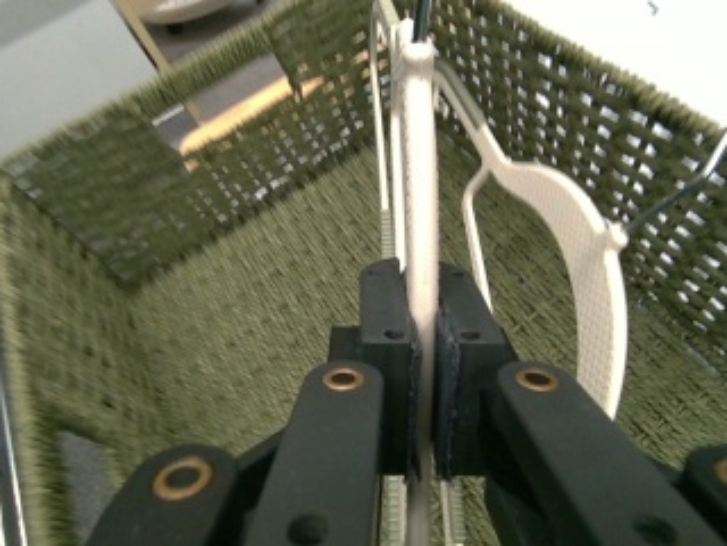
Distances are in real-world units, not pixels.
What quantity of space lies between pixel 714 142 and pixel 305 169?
248 millimetres

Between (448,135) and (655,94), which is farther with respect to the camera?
(448,135)

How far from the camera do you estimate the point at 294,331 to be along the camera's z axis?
296 mm

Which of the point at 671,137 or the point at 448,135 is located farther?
the point at 448,135

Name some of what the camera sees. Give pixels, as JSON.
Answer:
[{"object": "basket hanger", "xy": [419, 171]}]

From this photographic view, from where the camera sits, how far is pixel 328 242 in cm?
32.4

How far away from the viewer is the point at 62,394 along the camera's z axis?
19.4cm

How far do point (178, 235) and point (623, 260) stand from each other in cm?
27.2

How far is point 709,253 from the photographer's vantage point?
20.0 centimetres

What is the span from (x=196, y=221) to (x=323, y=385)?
288mm

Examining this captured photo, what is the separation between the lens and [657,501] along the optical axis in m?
0.050

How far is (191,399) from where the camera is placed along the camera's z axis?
28.9cm

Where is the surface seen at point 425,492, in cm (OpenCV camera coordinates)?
(1.1, 4.0, 8.9)

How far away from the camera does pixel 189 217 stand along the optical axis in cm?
32.8

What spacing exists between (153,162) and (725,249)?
289mm

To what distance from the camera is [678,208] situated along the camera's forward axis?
20.0cm

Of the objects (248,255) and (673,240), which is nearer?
(673,240)

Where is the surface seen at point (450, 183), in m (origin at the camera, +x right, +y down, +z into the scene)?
(0.057, -0.059, 0.323)
